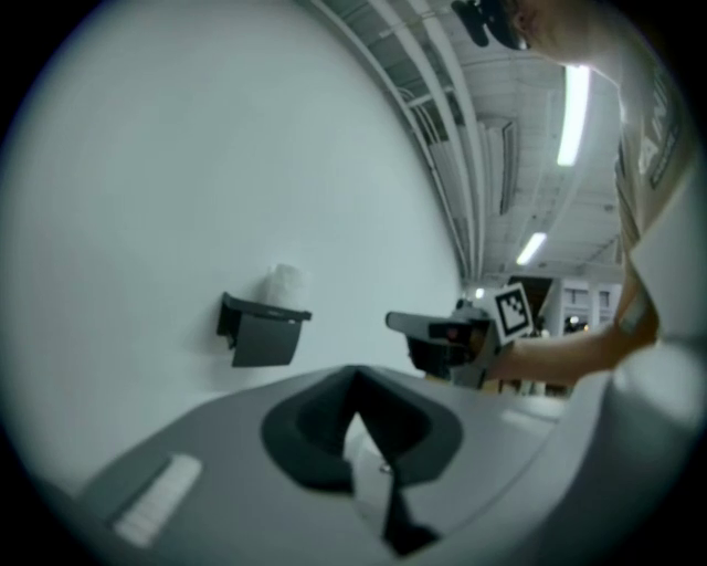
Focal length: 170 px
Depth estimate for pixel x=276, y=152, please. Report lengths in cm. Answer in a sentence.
From where the picture was taken, pixel x=276, y=152 is about 35 centimetres away.
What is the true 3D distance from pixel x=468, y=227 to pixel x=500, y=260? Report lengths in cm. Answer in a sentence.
The Euclidean distance from pixel x=468, y=227 to pixel x=500, y=260 measures 216 centimetres.
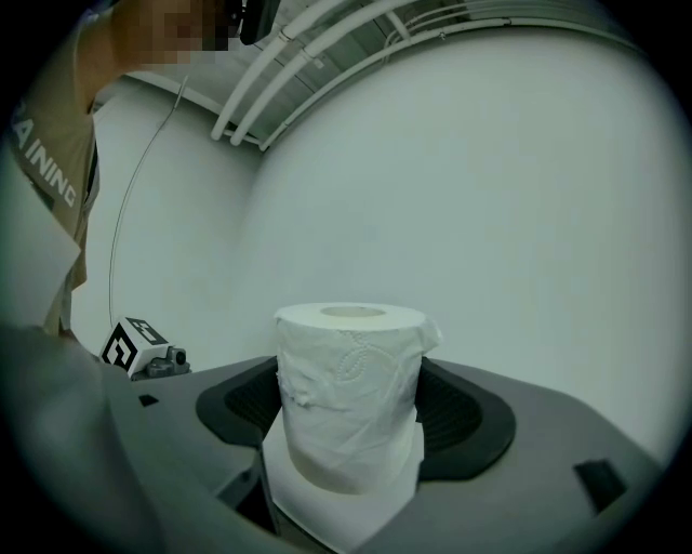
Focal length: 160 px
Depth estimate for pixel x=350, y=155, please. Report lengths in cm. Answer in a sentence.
From where the picture was taken, pixel x=350, y=155 is about 47 centimetres away.
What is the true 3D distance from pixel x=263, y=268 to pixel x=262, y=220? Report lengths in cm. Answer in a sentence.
The Euclidean distance from pixel x=263, y=268 to pixel x=262, y=220 measures 32 centimetres.
